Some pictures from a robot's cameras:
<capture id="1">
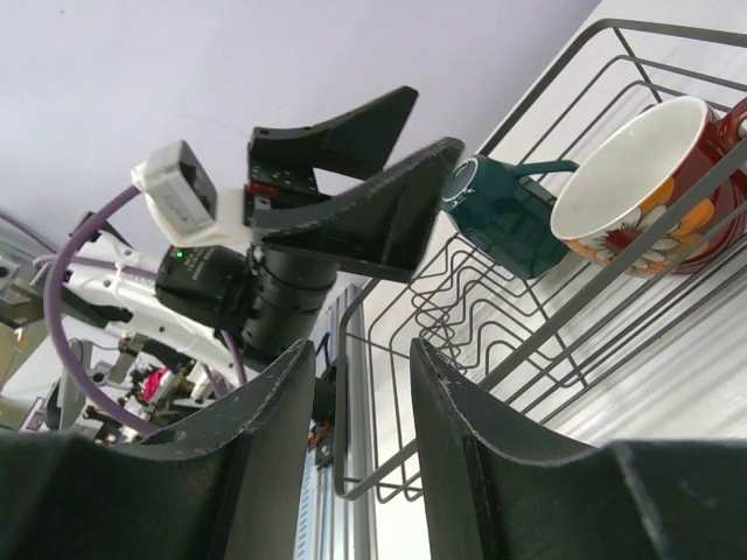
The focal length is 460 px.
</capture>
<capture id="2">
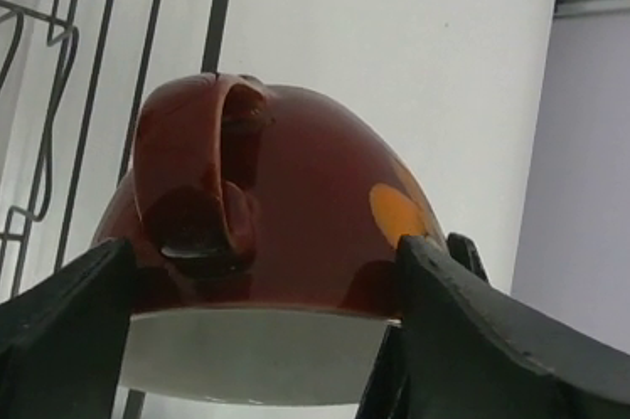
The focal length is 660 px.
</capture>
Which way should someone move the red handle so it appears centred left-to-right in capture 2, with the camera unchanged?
Right.
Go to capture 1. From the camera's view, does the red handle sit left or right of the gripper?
Right.
